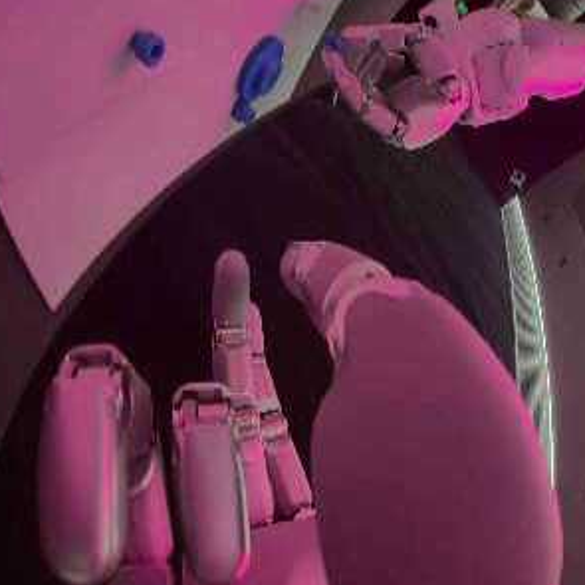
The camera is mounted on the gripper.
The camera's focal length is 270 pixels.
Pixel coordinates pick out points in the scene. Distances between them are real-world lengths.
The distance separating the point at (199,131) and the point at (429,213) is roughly 1306 millimeters.
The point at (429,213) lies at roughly 1273 millimeters from the camera.
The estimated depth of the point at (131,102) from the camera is 146 millimeters.
